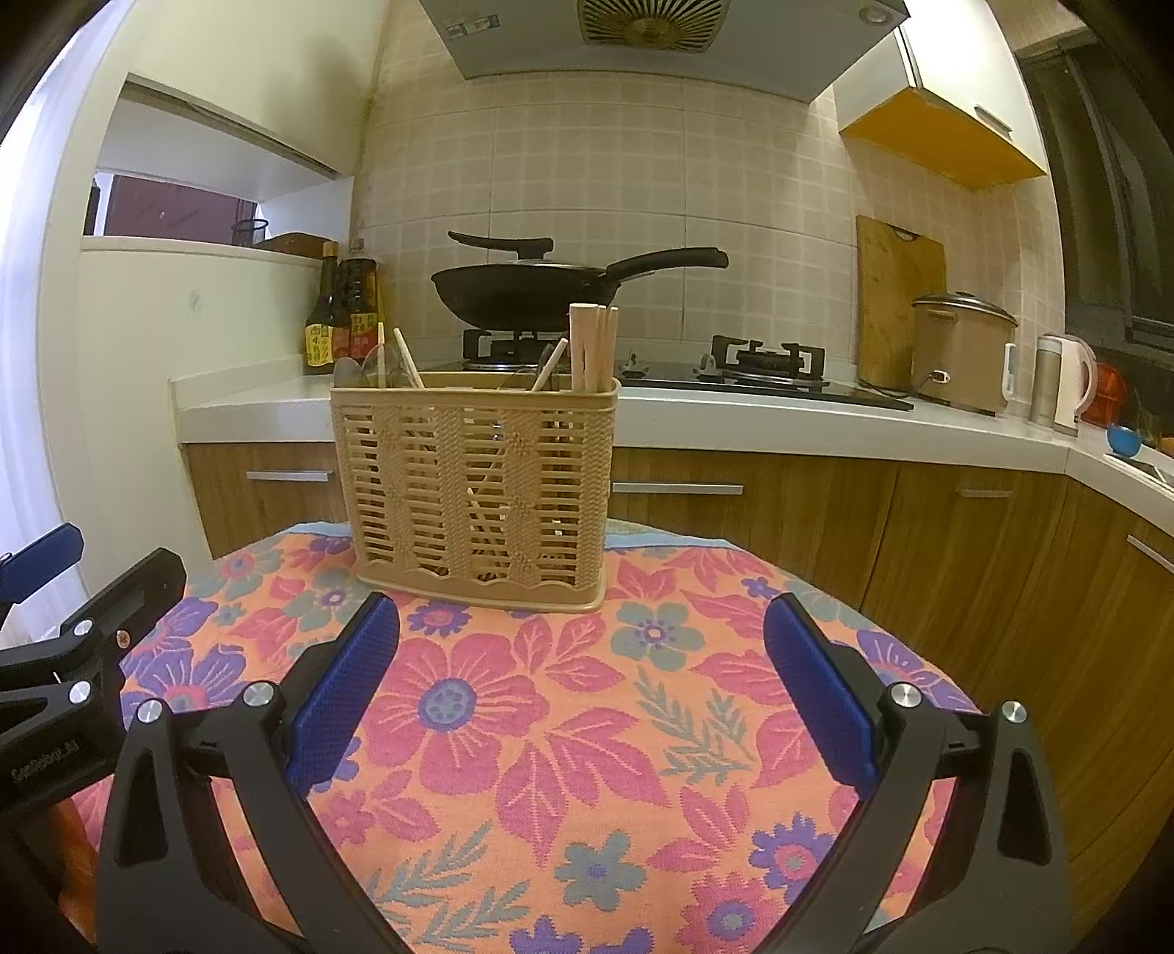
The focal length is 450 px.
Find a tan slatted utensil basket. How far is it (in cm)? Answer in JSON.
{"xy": [475, 492], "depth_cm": 27.1}
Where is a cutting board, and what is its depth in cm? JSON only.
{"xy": [902, 266], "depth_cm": 88.0}
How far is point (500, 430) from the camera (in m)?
0.25
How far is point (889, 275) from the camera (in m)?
0.89
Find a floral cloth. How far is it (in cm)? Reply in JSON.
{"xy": [662, 803], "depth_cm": 15.8}
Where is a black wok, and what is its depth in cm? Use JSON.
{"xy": [527, 293], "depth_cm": 61.0}
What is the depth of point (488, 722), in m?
0.20
